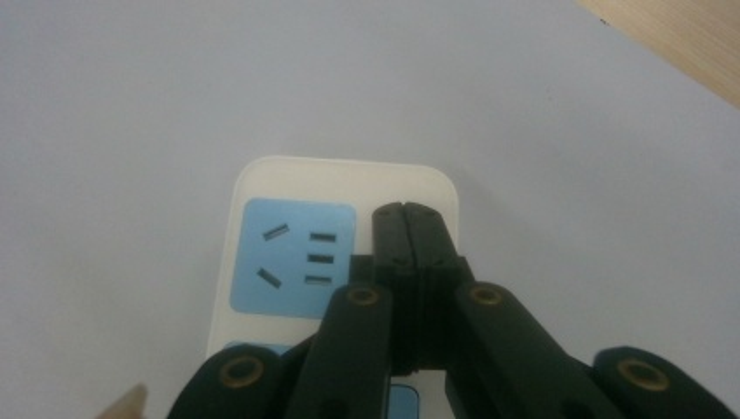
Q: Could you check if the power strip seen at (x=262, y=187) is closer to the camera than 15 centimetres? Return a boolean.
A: True
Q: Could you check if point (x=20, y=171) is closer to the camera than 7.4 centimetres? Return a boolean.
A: False
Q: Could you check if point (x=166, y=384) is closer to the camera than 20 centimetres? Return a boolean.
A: True
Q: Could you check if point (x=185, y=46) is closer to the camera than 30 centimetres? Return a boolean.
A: True
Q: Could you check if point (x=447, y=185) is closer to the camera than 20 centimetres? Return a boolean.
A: True
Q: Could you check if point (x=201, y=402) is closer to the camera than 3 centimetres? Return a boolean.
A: False
